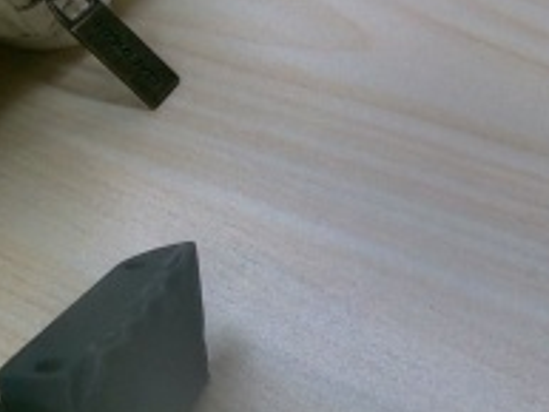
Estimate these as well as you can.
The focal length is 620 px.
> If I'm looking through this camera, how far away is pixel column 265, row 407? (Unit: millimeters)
104
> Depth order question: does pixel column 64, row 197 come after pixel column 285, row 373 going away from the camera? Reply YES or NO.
YES
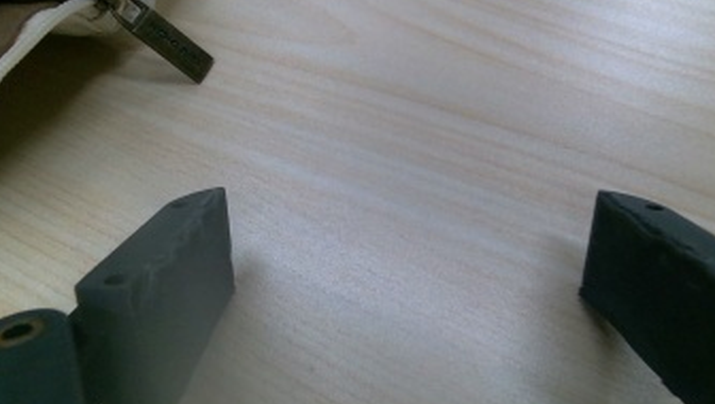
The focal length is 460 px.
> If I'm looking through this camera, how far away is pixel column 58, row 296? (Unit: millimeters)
107
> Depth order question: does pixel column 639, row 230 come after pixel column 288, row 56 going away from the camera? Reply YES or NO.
NO
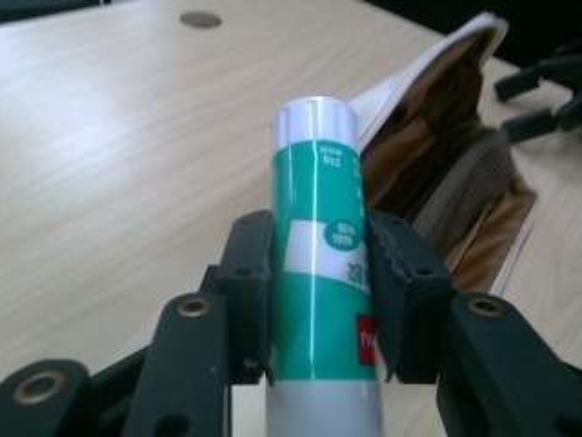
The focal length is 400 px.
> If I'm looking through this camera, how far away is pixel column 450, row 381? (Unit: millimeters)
73
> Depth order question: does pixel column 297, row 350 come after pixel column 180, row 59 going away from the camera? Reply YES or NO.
NO
